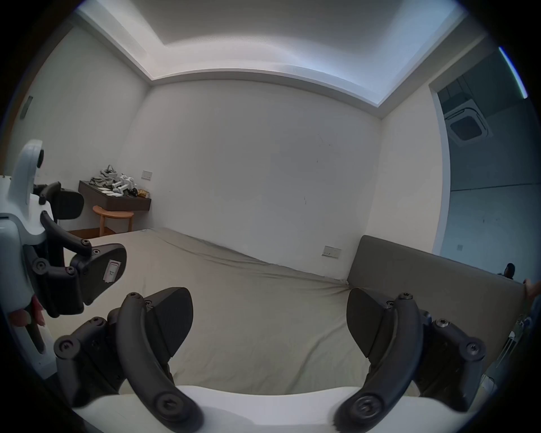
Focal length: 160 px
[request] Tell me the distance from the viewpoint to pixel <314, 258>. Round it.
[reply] I'd estimate 1.5 metres.
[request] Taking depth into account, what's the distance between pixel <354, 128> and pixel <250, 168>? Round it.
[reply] They're about 1.2 metres apart.
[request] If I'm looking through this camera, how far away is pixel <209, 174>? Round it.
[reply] 1.5 metres or so.
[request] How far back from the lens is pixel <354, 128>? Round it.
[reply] I'd estimate 1.4 metres.
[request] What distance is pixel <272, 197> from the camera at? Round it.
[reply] 1.4 metres from the camera.
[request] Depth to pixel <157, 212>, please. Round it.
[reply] About 1.5 metres from the camera.
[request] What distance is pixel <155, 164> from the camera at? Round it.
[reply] Estimated at 1.5 metres.
